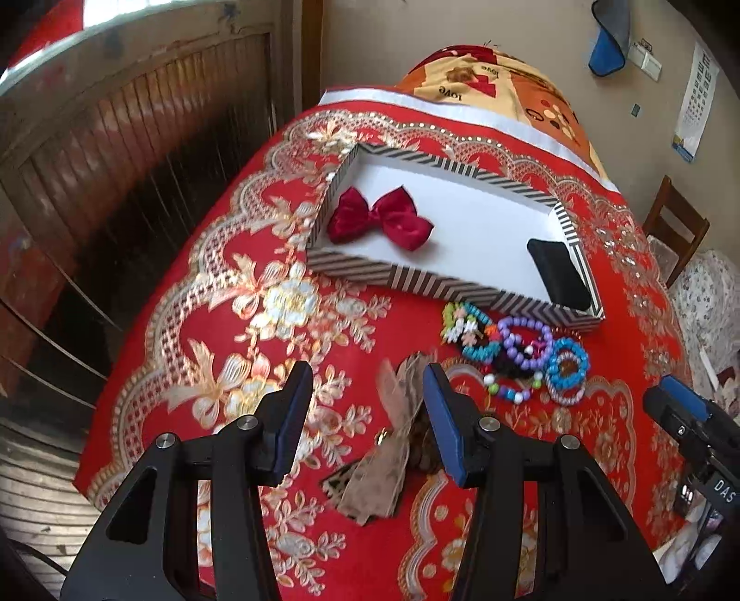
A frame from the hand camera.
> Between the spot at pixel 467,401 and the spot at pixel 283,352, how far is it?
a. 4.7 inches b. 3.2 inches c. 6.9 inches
c. 6.9 inches
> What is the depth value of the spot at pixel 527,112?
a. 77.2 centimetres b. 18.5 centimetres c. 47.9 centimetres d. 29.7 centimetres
c. 47.9 centimetres
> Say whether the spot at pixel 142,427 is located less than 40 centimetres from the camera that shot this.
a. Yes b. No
a. Yes
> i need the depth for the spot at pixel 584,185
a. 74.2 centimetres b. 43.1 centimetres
b. 43.1 centimetres
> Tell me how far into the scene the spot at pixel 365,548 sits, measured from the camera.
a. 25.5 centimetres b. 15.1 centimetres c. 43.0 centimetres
b. 15.1 centimetres
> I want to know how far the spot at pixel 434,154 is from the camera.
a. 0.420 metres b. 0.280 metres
a. 0.420 metres
